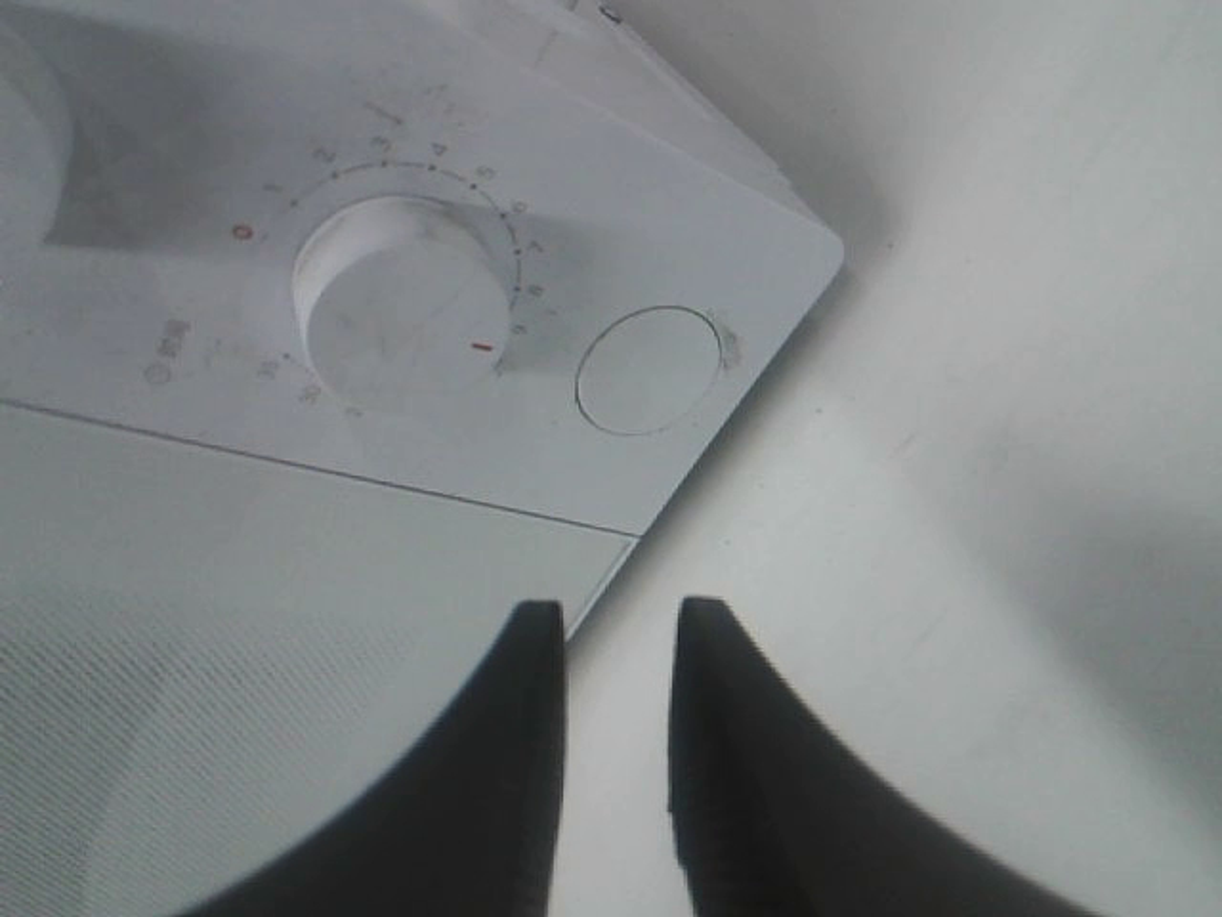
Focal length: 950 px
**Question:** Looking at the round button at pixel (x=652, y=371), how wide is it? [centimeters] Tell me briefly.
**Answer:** The round button at pixel (x=652, y=371) measures 4 centimeters across.

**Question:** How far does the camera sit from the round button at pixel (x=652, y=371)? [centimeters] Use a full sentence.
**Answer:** The round button at pixel (x=652, y=371) lies at roughly 22 centimeters from the camera.

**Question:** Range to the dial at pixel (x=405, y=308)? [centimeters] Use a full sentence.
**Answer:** Seen from the camera, the dial at pixel (x=405, y=308) lies at a depth of 17 centimeters.

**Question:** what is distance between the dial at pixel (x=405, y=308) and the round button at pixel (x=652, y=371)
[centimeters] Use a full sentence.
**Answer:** A straight line from the dial at pixel (x=405, y=308) to the round button at pixel (x=652, y=371) would be 7 centimeters long.

